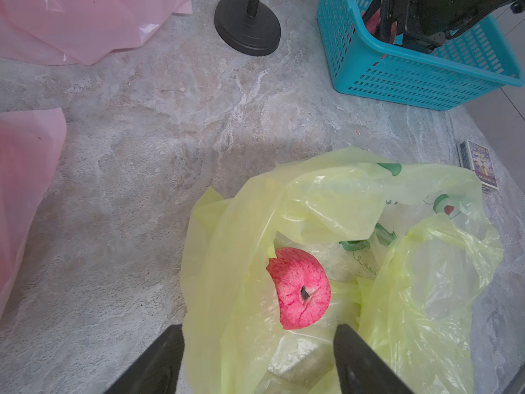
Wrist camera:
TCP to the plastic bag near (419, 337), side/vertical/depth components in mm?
right by 147, then down by 107, then forward by 68
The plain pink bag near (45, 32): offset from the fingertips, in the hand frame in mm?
left by 210, then up by 132, then forward by 200
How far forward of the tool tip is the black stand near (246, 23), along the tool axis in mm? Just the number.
372
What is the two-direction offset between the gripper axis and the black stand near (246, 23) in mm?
left by 24, then up by 171
